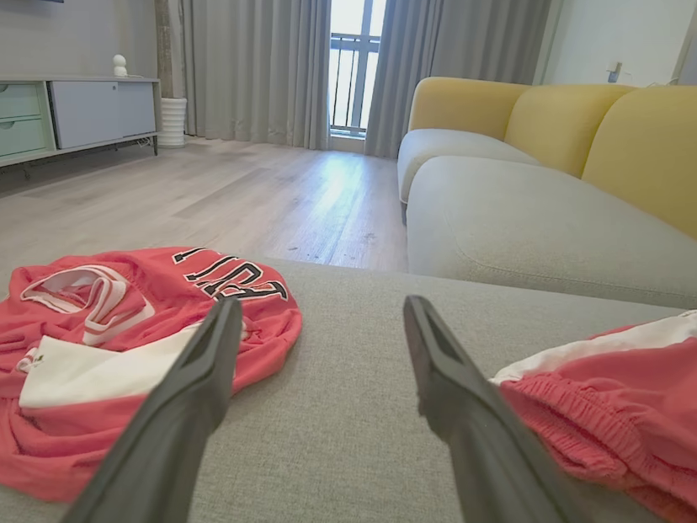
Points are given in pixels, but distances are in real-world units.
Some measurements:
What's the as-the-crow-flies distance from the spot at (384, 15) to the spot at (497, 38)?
Somewhere around 931 mm.
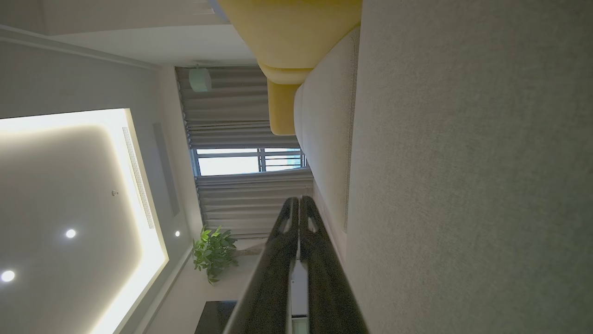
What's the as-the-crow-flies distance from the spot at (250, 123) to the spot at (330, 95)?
Somewhere around 3297 mm.
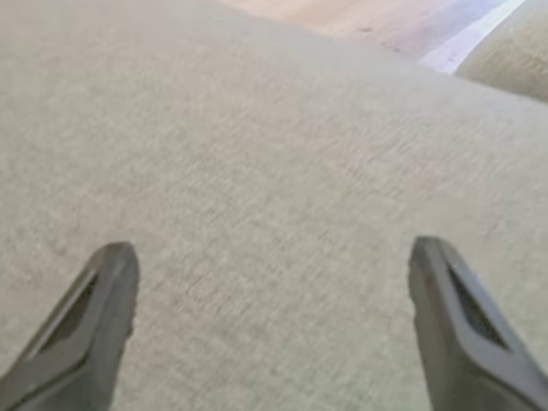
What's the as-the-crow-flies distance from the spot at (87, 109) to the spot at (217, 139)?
Somewhere around 50 mm.
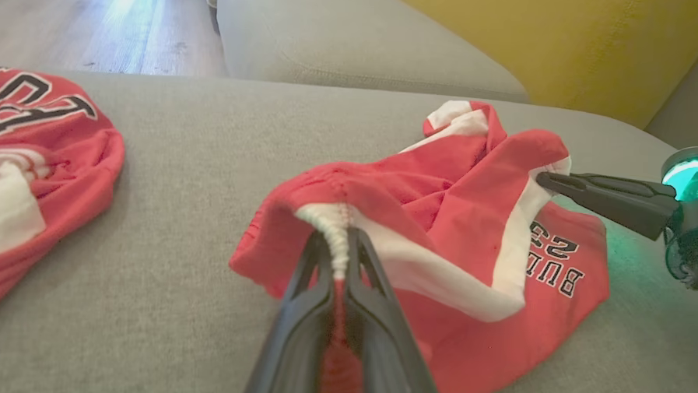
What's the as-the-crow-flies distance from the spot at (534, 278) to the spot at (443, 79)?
Somewhere around 554 mm.
